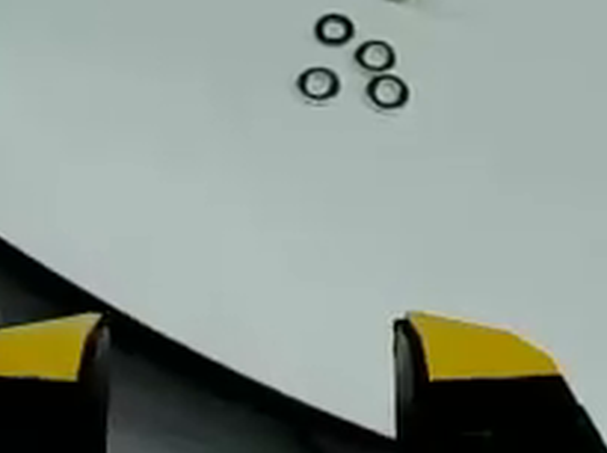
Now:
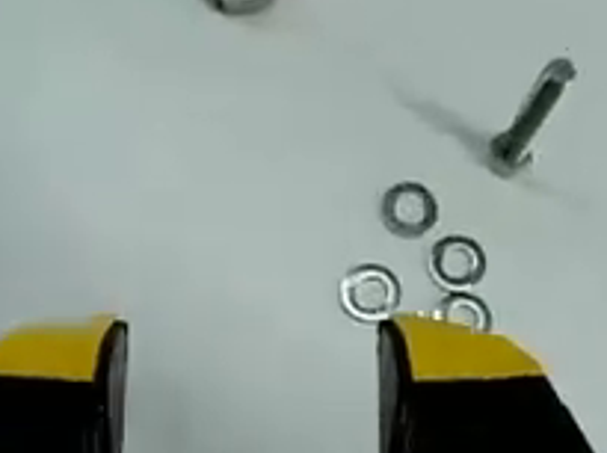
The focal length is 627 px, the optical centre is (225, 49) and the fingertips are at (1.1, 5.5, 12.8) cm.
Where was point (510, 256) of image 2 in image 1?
[413, 48]
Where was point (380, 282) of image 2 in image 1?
[323, 77]
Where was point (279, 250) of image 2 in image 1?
[246, 71]
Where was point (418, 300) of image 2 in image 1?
[353, 85]
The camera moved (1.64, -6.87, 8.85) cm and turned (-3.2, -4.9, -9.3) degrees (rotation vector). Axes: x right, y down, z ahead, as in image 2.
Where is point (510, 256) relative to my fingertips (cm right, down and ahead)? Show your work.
Match in image 1: (413, 48)
Lens distortion: too large to triangulate
Estimated depth ~ 18.6 cm
Right of the camera ~ 9.5 cm
Down from the camera ~ 6.9 cm
From the fingertips = (right, down, depth) - fingertips = (9.5, 6.9, 18.6) - (1.1, 5.5, 12.8) = (8.4, 1.4, 5.8) cm
Between the fingers? no
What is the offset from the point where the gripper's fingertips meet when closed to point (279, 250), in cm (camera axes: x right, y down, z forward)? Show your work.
Match in image 1: (246, 71)
Lens distortion: small
With the camera's turn undone = (246, 71) rotated by (3.2, 4.9, 9.3) degrees = (299, 44)
Parallax in y = 44 - 250 = -206 px
Pixels from centre = 44 - 49 = -5 px
Depth = (focal length * move down - pixels from centre * move ahead) / parallax = (627 * (-6.87) - (-5) * 8.85) / (-206) = (-4307.49 - (-44.25)) / (-206) = -4263.24 / (-206) = 20.7 cm
Right of the camera ~ 1.9 cm
Down from the camera ~ 6.9 cm
From the fingertips = (right, down, depth) - fingertips = (1.9, 6.9, 20.7) - (1.1, 5.5, 12.8) = (0.8, 1.4, 7.9) cm
Between the fingers? no
